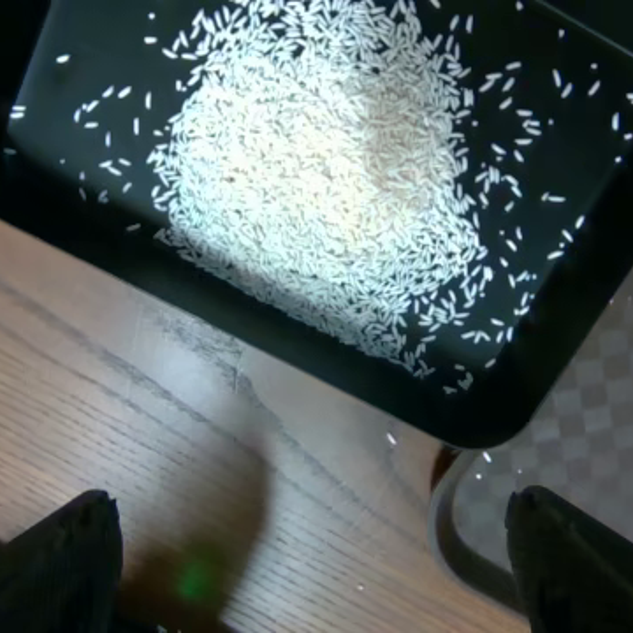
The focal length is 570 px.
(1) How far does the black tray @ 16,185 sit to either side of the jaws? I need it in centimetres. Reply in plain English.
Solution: Compared with the fingertips, the black tray @ 16,185 sits off to the side by 13.2 cm left.
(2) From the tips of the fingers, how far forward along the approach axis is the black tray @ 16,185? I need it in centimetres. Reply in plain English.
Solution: Projected onto the approach axis, the distance from the fingertips to the black tray @ 16,185 comes to 18.6 cm.
